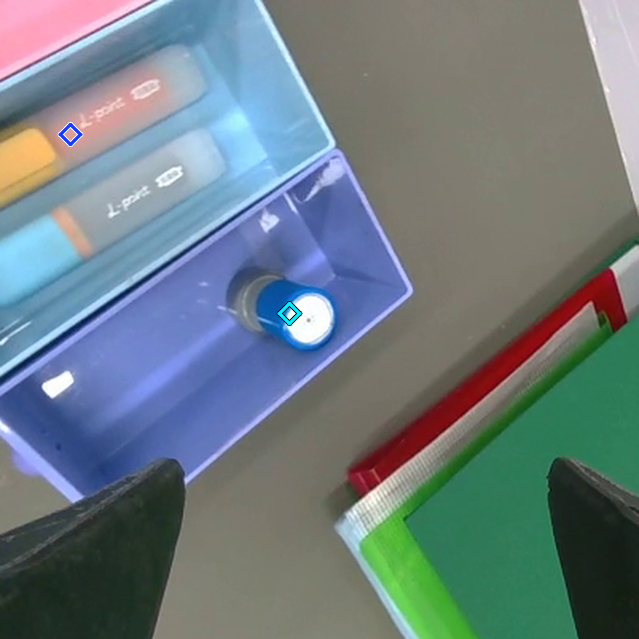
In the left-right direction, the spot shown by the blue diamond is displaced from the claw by 0.124 metres to the left.
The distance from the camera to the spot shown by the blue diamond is 0.256 metres.
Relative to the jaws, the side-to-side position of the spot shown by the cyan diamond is 0.035 metres to the left.
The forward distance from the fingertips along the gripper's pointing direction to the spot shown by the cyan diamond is 0.116 metres.
